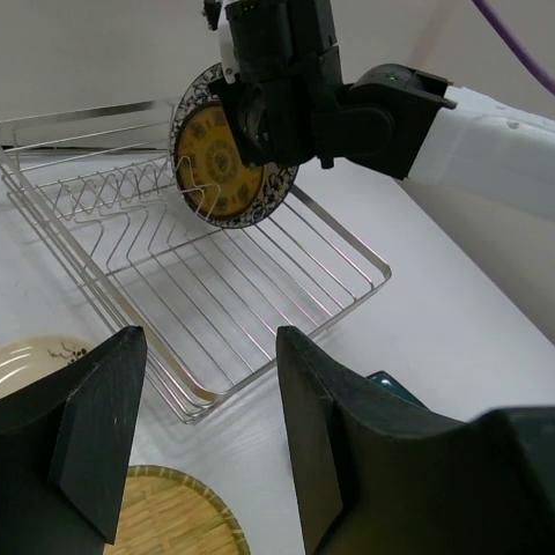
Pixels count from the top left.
If you stood in front of the camera facing into its lens, which hand would be on the side of the plate at (x=16, y=364): left or right?

right

If a printed copy of the photo were rotated by 180 degrees twice, where would the plate at (x=16, y=364) be, right or left?

left

